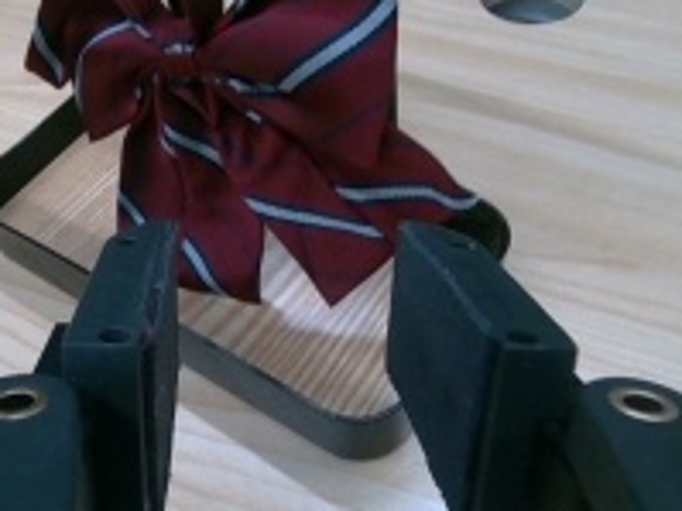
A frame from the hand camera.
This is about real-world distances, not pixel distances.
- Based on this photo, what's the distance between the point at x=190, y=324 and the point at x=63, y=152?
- Roughly 5 in.
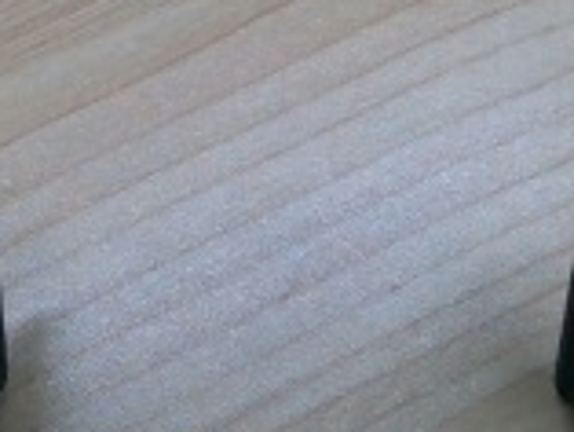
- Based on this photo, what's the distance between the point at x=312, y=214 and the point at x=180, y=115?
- Roughly 1 in.
